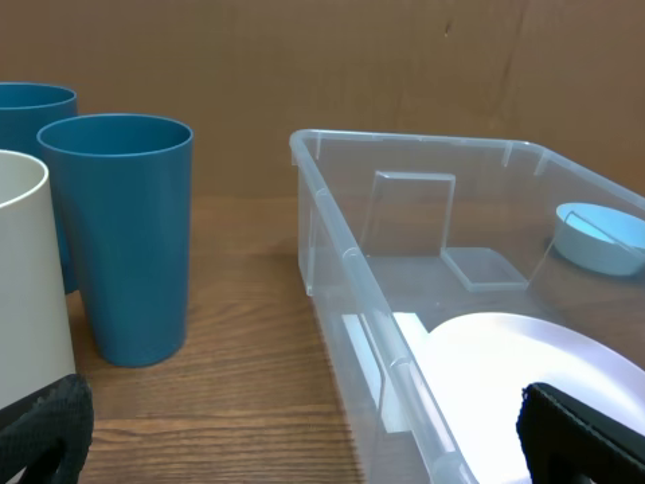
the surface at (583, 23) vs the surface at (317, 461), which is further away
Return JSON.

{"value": "surface at (583, 23)"}

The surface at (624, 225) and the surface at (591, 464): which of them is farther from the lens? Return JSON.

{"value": "surface at (624, 225)"}

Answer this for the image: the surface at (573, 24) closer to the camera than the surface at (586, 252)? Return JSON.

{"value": false}

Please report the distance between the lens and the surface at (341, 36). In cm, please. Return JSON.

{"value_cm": 53.6}

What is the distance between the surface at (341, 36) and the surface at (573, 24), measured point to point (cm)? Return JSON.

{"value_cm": 30.9}

